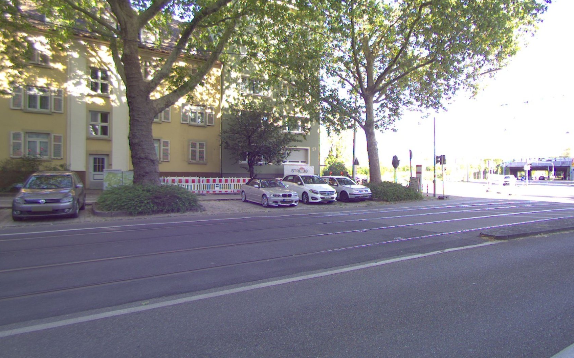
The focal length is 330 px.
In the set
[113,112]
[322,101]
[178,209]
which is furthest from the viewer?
[113,112]

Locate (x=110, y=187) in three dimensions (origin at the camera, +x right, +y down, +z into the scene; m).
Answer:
(-7.18, 0.34, 13.96)

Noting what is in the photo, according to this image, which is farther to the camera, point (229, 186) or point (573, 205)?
point (229, 186)

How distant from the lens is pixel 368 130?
22320 mm

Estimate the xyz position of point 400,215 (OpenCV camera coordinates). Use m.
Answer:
(3.82, 1.19, 10.99)

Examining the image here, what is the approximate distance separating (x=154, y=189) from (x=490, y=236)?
11.7 m

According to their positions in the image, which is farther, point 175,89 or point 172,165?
point 172,165

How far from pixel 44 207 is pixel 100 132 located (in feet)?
60.5

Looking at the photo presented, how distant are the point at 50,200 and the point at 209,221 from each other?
224 inches

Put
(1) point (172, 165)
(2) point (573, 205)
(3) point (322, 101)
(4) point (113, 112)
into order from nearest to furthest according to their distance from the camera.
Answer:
(2) point (573, 205) → (3) point (322, 101) → (4) point (113, 112) → (1) point (172, 165)

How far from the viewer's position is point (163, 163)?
26134 mm

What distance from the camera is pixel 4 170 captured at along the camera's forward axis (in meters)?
19.5

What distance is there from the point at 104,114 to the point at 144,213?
1669 centimetres

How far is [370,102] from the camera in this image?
22.8m

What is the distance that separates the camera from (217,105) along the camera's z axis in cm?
2816

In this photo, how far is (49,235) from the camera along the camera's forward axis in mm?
7689

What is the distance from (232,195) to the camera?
64.1ft

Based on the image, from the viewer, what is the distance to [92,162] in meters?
23.9

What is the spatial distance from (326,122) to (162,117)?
496 inches

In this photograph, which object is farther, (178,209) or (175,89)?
(175,89)

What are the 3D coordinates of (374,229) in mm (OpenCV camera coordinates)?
(2205, 1221, 8306)

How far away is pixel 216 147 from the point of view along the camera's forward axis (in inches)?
1109

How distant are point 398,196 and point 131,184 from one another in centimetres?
1461
